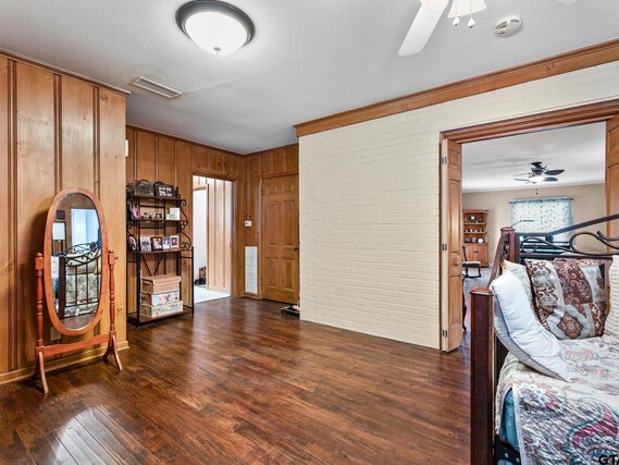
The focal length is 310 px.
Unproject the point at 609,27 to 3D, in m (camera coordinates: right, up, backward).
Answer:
(2.15, 1.47, -2.28)

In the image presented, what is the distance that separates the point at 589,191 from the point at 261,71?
1085 centimetres

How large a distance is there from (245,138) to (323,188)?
1709 mm

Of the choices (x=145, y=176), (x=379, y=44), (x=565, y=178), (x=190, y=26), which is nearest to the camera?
(x=190, y=26)

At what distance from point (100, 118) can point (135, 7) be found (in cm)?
146

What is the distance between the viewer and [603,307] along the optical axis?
1.93 metres

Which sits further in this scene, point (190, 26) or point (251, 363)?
point (251, 363)

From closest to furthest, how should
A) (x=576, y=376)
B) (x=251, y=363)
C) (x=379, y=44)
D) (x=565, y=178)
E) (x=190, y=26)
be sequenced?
(x=576, y=376) < (x=190, y=26) < (x=379, y=44) < (x=251, y=363) < (x=565, y=178)

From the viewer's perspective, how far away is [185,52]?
2.54 m

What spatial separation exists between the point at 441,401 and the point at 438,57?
2729 millimetres

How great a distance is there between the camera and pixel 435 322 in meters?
3.32

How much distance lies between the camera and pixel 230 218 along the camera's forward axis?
610 cm

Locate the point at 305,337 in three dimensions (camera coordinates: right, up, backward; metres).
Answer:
(-0.05, -1.24, -3.70)

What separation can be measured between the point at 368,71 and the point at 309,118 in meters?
1.36

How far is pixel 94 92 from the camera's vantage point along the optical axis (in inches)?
119

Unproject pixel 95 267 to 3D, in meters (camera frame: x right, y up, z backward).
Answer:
(-2.01, -0.33, -2.90)

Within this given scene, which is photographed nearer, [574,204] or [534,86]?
[534,86]

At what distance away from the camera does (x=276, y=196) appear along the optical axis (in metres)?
5.60

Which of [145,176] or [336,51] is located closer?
[336,51]

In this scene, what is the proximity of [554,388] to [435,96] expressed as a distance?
115 inches

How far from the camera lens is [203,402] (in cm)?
226

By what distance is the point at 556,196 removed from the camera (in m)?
9.70

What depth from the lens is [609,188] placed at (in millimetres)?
2665
